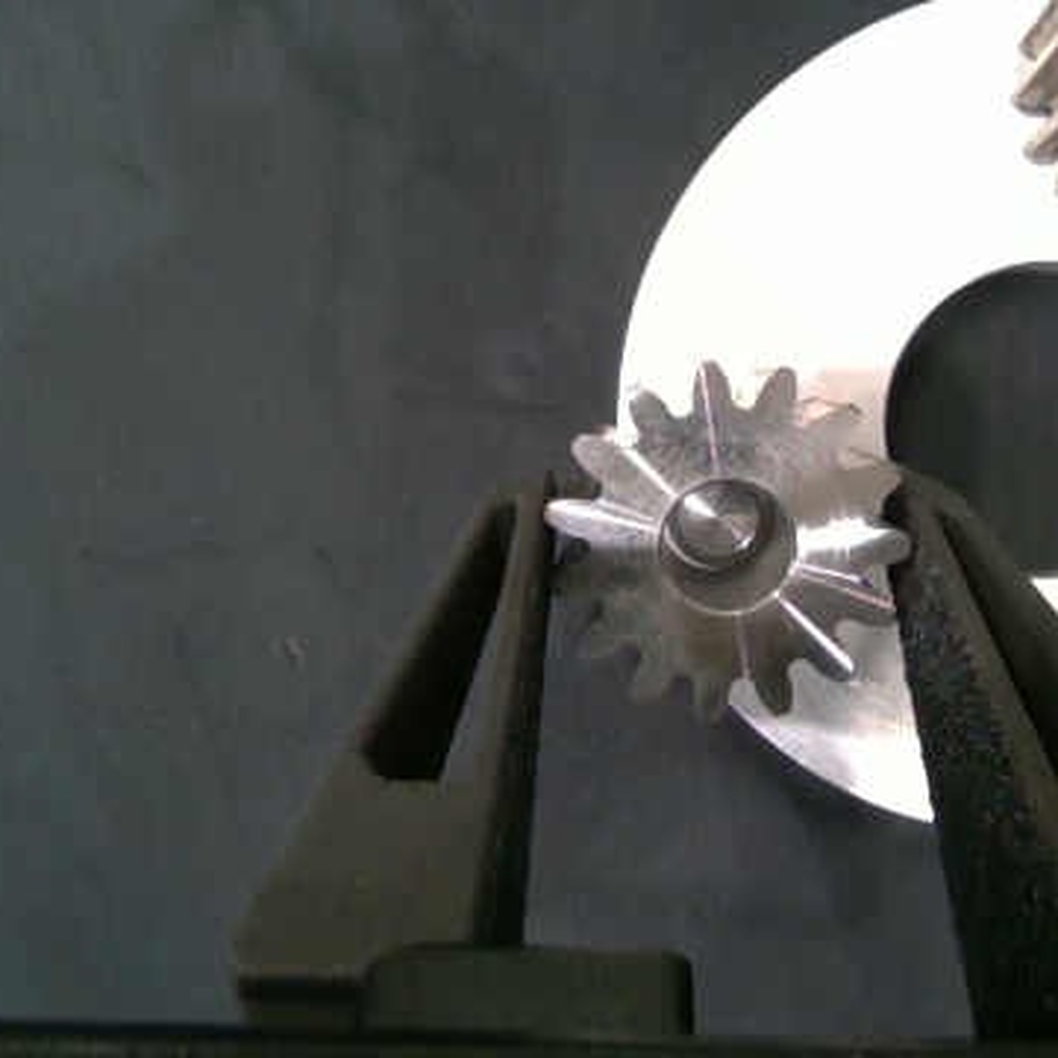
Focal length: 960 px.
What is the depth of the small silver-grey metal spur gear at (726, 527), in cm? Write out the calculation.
True size ≈ 3.7 cm
Endpoints: (706, 362), (745, 677)
Apparent size = √((745 − 706)² + (677 − 362)²) = 317 px
Depth = focal length × true size ÷ apparent size = 960 × 3.7 ÷ 317 = 11.2 cm
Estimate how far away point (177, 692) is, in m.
0.18
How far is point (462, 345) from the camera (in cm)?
16.6
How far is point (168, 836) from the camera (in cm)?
17.9
